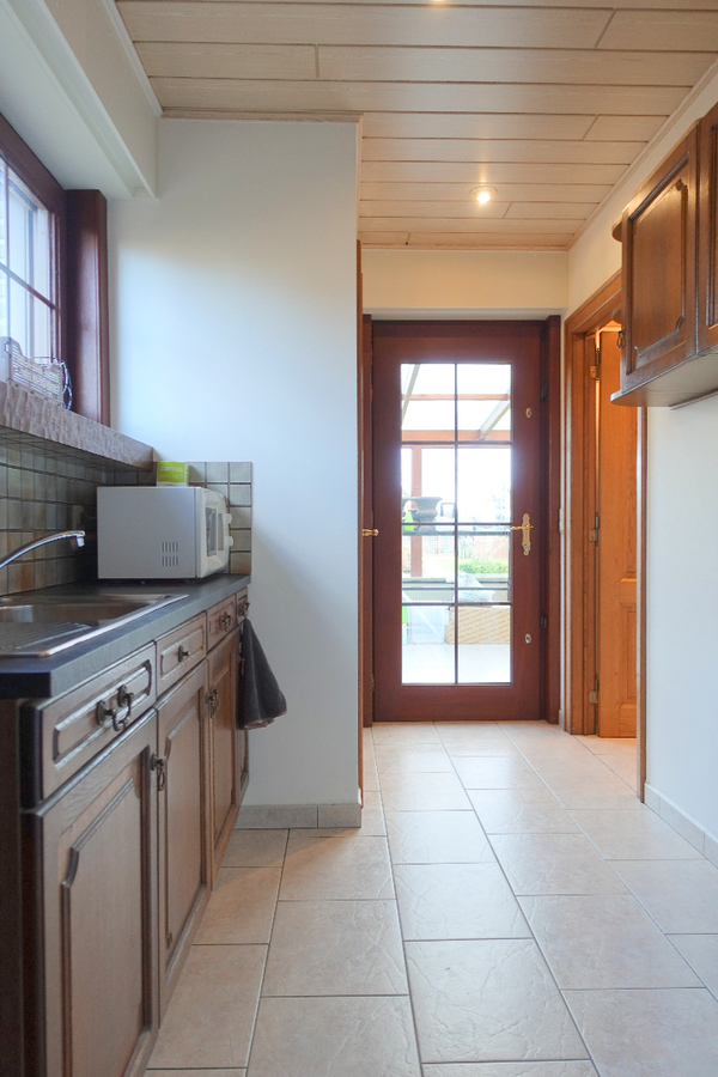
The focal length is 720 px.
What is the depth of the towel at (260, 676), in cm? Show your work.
Edge pixels: (247, 618), (247, 729)
Actual size ≈ 36.0 cm
Apparent size = 729 - 618 = 111 px
Distance from the camera = focal length * actual size / apparent size = 720 * 36.0 / 111 = 233.5 cm
